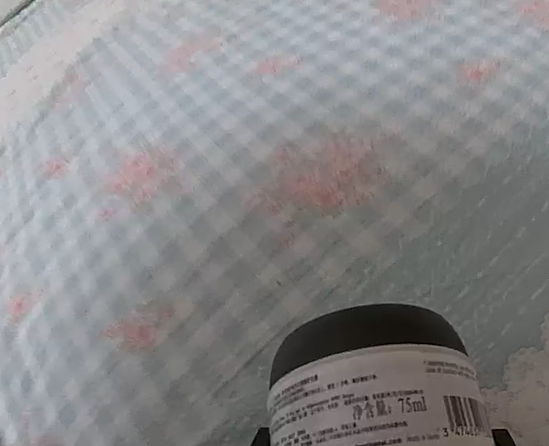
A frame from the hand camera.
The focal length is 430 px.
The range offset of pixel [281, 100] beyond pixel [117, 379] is 63 mm.
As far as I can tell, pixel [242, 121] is 235 mm from the camera.
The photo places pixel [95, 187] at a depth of 250 mm.
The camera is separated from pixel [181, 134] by 247 mm.
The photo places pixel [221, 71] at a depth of 273 mm.
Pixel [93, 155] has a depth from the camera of 270 mm.
